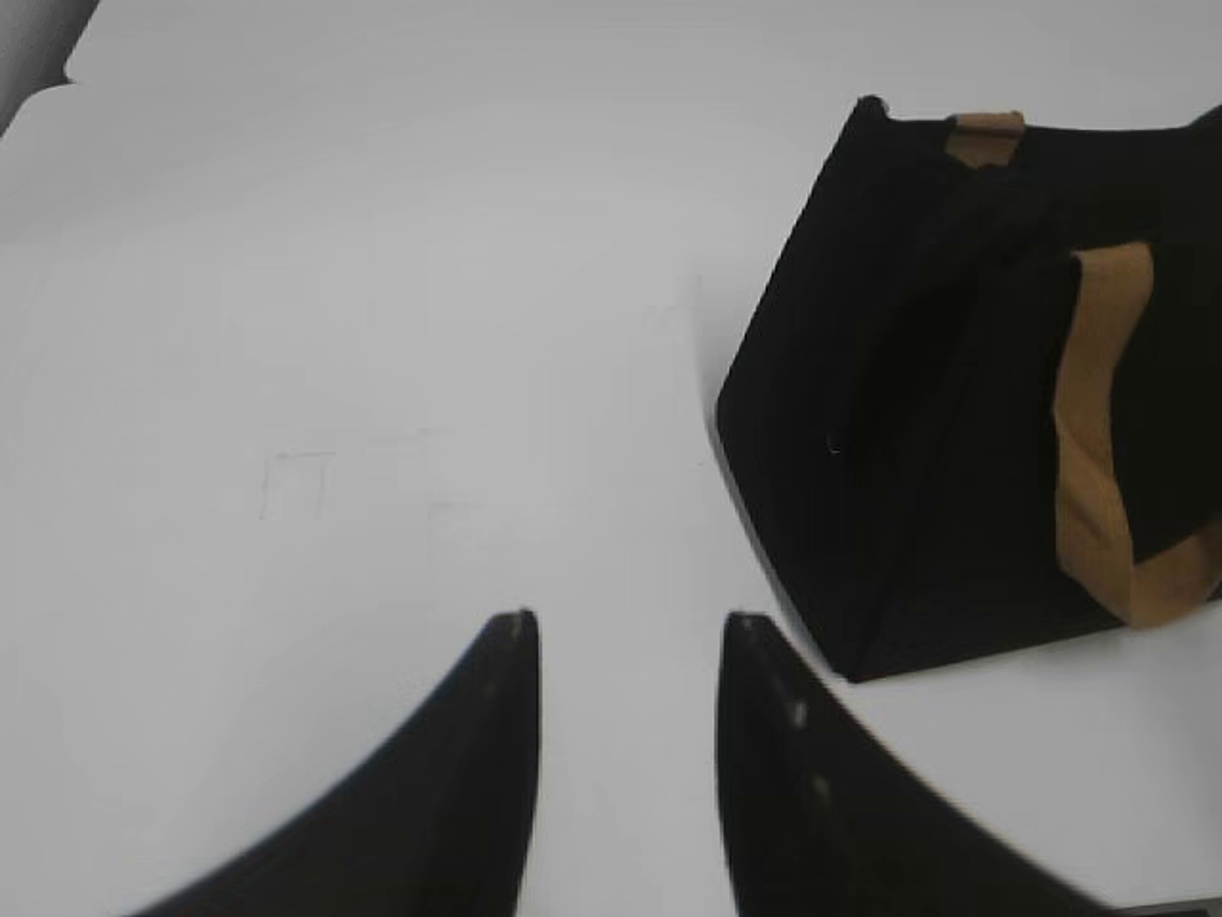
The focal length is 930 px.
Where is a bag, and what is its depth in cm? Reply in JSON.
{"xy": [919, 419], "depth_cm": 30.8}
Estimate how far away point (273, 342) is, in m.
0.487
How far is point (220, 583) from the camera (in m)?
0.390
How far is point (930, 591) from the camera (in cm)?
35.1
